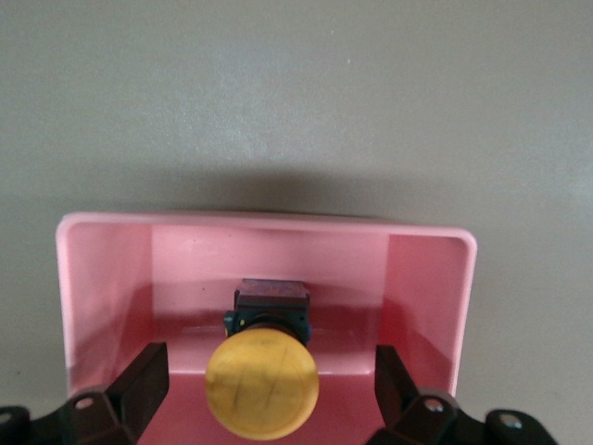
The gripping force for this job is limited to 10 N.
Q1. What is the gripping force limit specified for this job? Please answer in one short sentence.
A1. The gripping force limit is 10 N.

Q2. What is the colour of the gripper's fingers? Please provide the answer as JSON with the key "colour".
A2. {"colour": "black"}

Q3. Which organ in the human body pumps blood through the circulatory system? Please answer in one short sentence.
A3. The heart pumps blood through the circulatory system.

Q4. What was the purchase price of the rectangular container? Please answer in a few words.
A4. The photo cannot show that.

Q5. Give me the depth of point (573, 32). (Unit: meters) Round it. Just the number.
A5. 0.19

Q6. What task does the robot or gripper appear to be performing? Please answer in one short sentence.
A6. It appears to be picking up an object with a round top from a bin, or placing it there.

